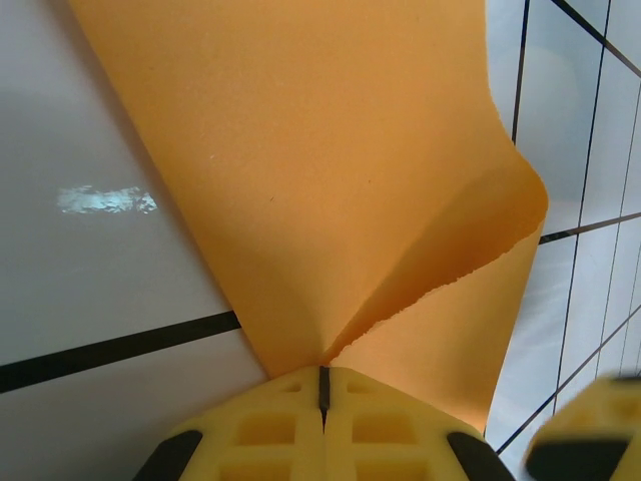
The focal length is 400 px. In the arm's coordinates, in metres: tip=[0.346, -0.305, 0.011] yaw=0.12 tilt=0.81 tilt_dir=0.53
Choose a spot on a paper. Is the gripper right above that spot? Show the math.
Paper: at (331, 150)
Spot straight below the gripper: (315, 382)
Gap right in the picture: about 0.004 m
Gap up in the picture: about 0.055 m
Picture right, in the arm's axes = (cos(yaw), sin(yaw)) = (cos(0.12), sin(0.12)) = (0.993, 0.120)
Picture up, in the arm's axes = (-sin(yaw), cos(yaw)) = (-0.120, 0.993)
Move = gap right * picture right + gap up * picture up = 0.004 * (0.993, 0.120) + 0.055 * (-0.120, 0.993) = (-0.003, 0.055) m
New position = tip + move = (0.346, -0.305) + (-0.003, 0.055) = (0.343, -0.250) m
Length of the move = sqrt((-0.003)^2 + 0.055^2) = 0.055 m
Lined up (within 0.02 m)? 0.055 >= 0.02, so no
